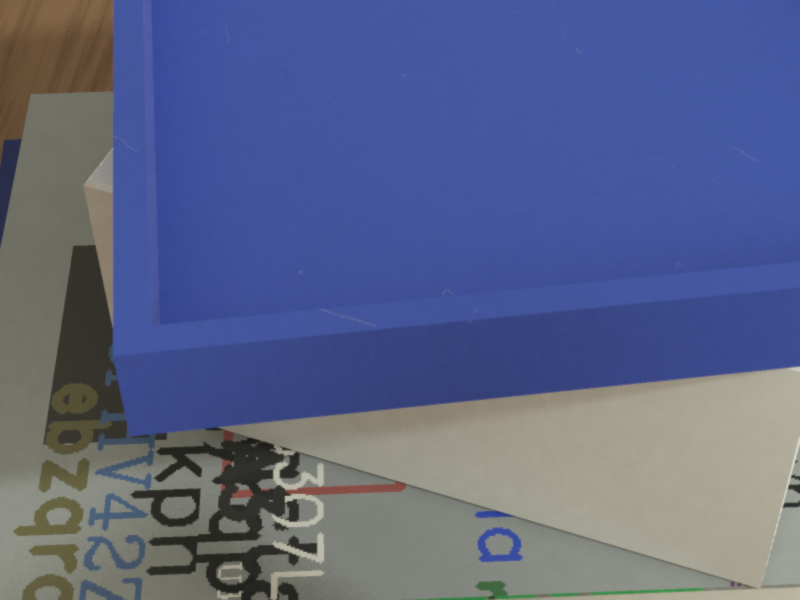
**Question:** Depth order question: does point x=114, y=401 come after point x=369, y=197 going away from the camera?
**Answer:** yes

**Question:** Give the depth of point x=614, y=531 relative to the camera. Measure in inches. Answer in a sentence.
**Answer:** From the lens, point x=614, y=531 is about 10.9 inches away.

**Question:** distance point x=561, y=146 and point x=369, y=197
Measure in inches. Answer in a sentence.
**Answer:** The direct distance between point x=561, y=146 and point x=369, y=197 works out to 1.3 inches.

